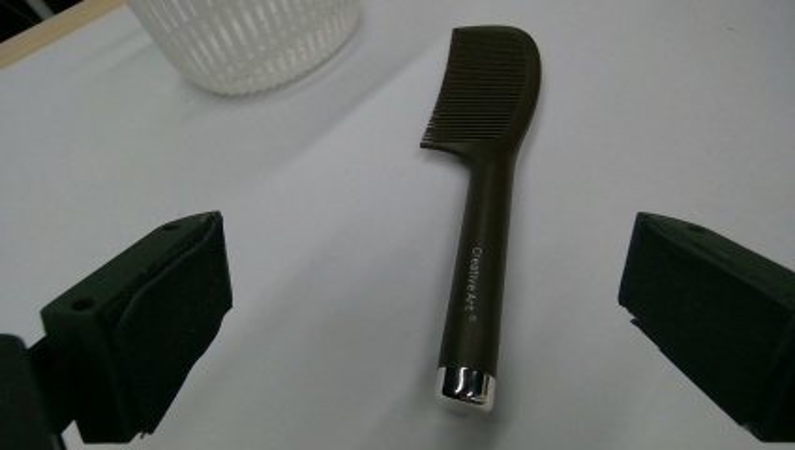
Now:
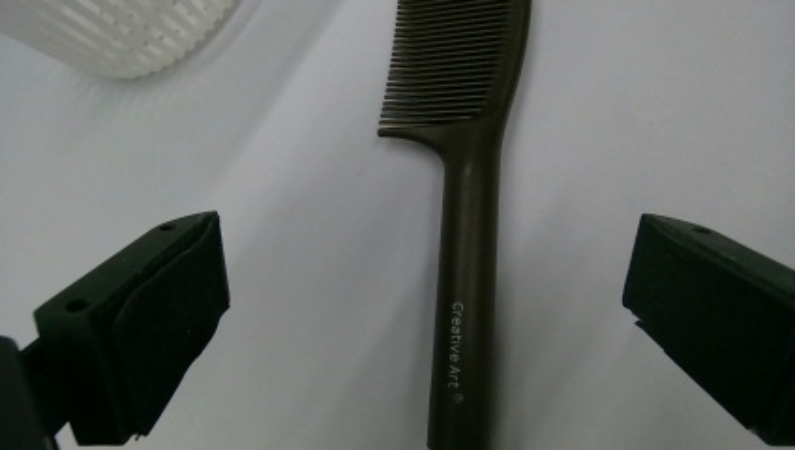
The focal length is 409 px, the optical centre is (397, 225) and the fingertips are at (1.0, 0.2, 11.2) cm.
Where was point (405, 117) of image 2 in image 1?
[442, 133]
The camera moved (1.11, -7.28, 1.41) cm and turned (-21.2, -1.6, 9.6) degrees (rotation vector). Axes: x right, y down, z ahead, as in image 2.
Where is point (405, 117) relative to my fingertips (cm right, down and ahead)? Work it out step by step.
Same point in image 1: (442, 133)
Lens distortion: small
With the camera's turn undone = (442, 133) rotated by (21.2, 1.6, -9.6) degrees = (430, -59)
Parallax in y = -59 - 117 = -176 px
Pixels from centre = -59 - 225 = -284 px
Depth = (focal length * move down - pixels from centre * move ahead) / parallax = (409 * (-7.28) - (-284) * 1.41) / (-176) = (-2977.52 - (-400.44)) / (-176) = -2577.08 / (-176) = 14.6 cm
Right of the camera = (x - centre x) * depth / focal length = (405 - 397) * 14.6 / 409 = 0.3 cm
Down from the camera = (y - centre y) * depth / focal length = (117 - 225) * 14.6 / 409 = -3.9 cm
From the fingertips = (right, down, depth) - fingertips = (0.3, -3.9, 14.6) - (1.0, 0.2, 11.2) = (-0.7, -4.1, 3.4) cm
Between the fingers? no
